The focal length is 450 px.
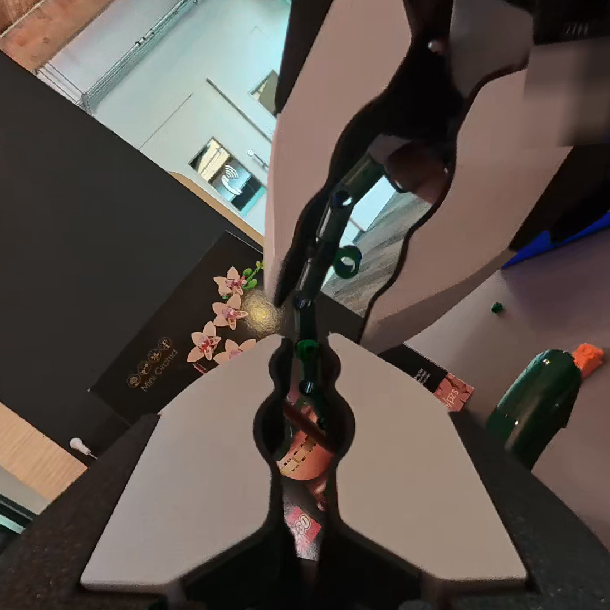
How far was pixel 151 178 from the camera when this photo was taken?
50.4cm

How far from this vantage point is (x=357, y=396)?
97mm

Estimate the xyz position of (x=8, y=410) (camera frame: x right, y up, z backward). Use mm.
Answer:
(-284, -105, -415)

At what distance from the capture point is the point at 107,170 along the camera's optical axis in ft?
1.646

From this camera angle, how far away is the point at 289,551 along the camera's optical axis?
294 millimetres

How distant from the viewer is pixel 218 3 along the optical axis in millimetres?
5381

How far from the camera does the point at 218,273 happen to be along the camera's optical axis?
0.409 metres

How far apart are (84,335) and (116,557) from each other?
1.401ft

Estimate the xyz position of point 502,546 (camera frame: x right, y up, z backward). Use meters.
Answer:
(0.030, -0.037, -0.063)

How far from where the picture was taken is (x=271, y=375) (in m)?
0.106

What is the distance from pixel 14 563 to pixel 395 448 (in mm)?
65

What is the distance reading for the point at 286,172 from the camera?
5.45 inches

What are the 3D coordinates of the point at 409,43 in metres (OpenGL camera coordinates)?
(0.025, 0.062, -0.121)

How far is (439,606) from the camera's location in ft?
0.184
